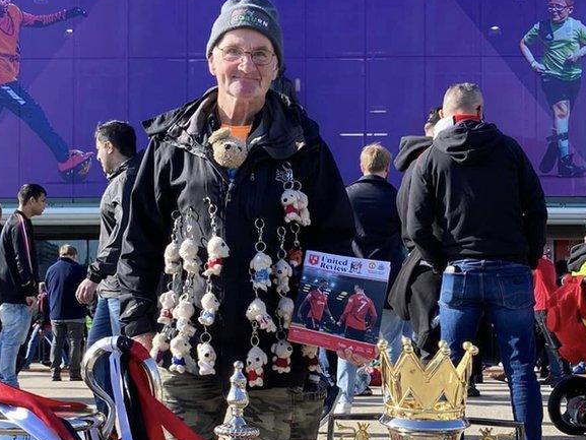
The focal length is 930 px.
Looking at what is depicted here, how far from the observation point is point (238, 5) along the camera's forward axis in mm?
2761

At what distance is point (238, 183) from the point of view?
8.77ft

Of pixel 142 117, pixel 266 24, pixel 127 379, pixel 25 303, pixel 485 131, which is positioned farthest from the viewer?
pixel 142 117

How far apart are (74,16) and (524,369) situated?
27.9m

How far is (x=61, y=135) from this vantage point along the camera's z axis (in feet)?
97.0

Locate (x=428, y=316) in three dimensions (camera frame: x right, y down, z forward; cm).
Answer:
(79, 57, 542)

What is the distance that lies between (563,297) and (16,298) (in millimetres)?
4279

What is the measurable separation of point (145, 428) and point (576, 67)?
96.5 feet

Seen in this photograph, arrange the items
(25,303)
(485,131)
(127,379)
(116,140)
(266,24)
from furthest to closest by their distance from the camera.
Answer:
1. (25,303)
2. (116,140)
3. (485,131)
4. (266,24)
5. (127,379)

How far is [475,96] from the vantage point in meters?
4.71

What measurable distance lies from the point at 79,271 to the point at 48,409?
10097 millimetres

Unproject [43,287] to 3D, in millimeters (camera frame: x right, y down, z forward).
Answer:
(-4573, 1226, 16838)

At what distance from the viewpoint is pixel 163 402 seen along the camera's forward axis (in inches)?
93.4

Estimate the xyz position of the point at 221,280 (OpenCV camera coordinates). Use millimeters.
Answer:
(-204, 175, 2652)

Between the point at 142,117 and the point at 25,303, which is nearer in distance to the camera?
the point at 25,303

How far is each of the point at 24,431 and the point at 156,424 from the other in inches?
13.6

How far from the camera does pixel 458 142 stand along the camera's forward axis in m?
4.51

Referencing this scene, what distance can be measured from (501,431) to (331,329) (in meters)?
3.78

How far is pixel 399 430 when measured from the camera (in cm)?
223

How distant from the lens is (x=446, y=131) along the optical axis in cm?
462

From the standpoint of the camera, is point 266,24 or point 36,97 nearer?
point 266,24

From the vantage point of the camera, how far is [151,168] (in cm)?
285

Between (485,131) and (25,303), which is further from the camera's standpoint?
(25,303)
